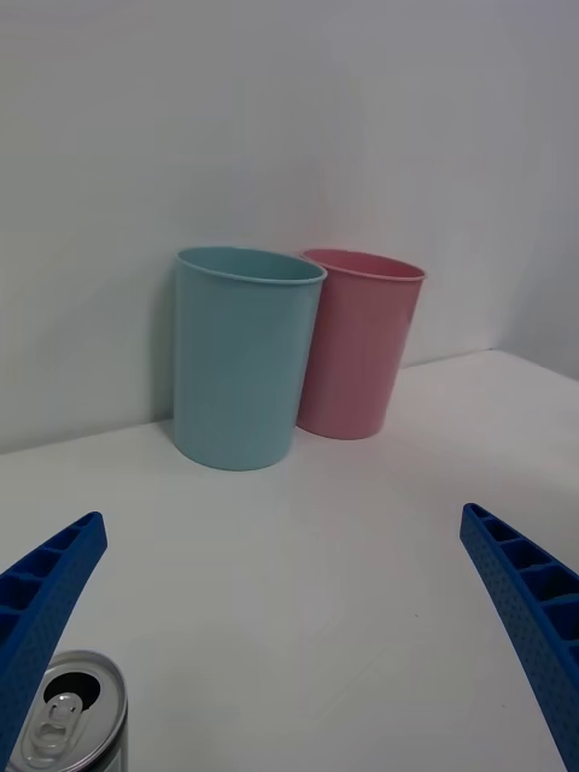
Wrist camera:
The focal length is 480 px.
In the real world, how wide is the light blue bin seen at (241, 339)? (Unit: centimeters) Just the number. 14.1
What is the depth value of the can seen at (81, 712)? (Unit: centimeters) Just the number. 20.3
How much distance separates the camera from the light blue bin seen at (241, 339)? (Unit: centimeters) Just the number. 47.4
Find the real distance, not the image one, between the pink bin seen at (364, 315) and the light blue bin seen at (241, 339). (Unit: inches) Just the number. 6.6
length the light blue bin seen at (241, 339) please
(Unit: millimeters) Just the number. 264
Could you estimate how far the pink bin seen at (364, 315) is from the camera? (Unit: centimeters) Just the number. 56.2
